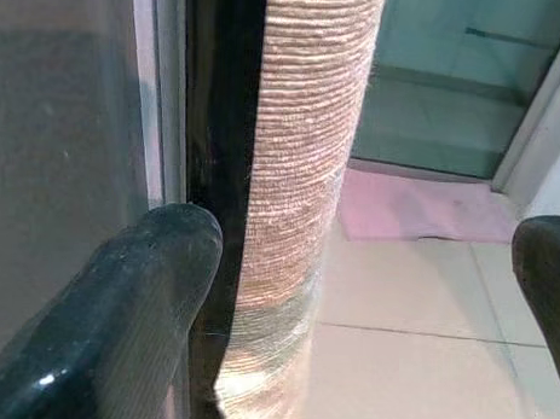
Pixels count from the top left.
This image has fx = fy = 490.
Depth of the surface at (201, 97) from the viewer? Roughly is fine. Answer in a sentence. The surface at (201, 97) has a depth from the camera of 9 cm.
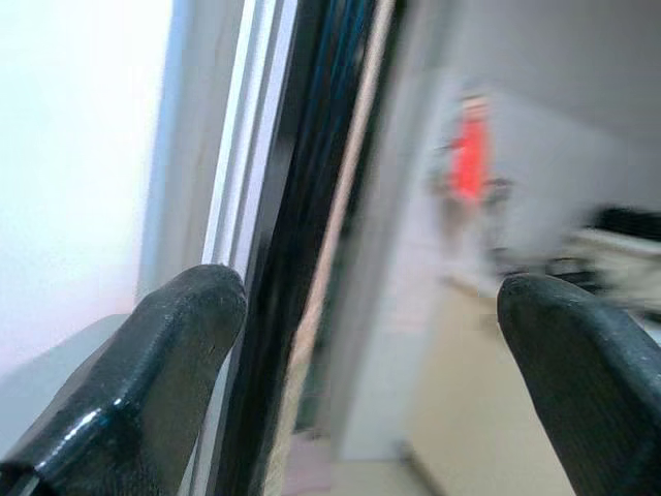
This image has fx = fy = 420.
Depth of the surface at (565, 412) from the viewer? Roughly is fine. Answer in a sentence. The surface at (565, 412) has a depth from the camera of 7 cm.
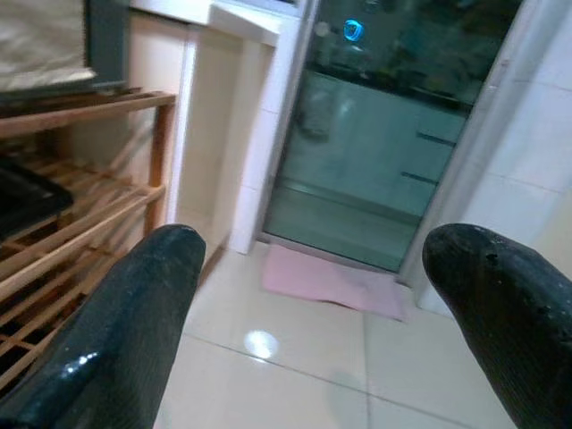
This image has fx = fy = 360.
Depth of the surface at (131, 96) from the viewer? Roughly is fine. Answer in a sentence. The surface at (131, 96) has a depth from the camera of 58 cm.
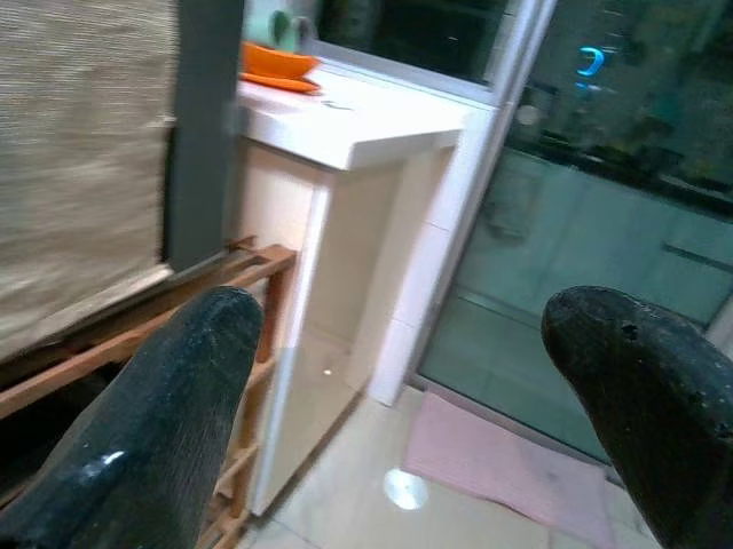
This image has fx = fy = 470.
Depth of the surface at (7, 70) from the viewer? Roughly is fine. Answer in a sentence. The surface at (7, 70) has a depth from the camera of 25 cm.
